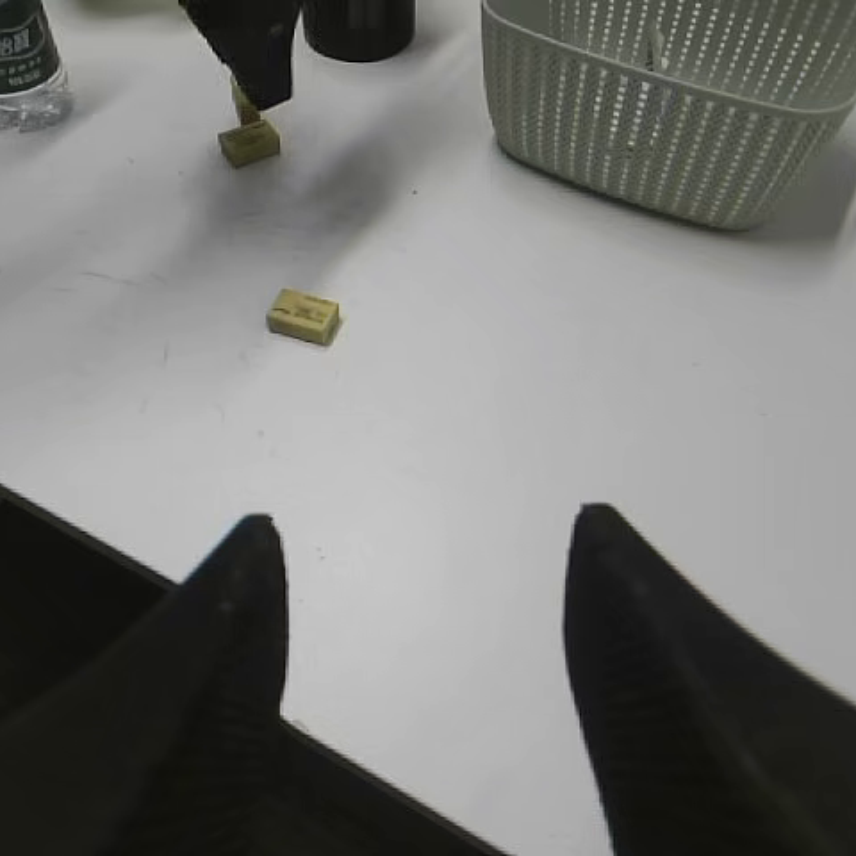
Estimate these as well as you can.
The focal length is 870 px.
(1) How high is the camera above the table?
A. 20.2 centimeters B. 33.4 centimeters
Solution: B
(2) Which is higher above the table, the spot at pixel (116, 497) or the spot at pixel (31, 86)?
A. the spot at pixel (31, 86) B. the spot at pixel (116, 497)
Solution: A
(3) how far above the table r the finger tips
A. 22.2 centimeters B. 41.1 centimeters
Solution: A
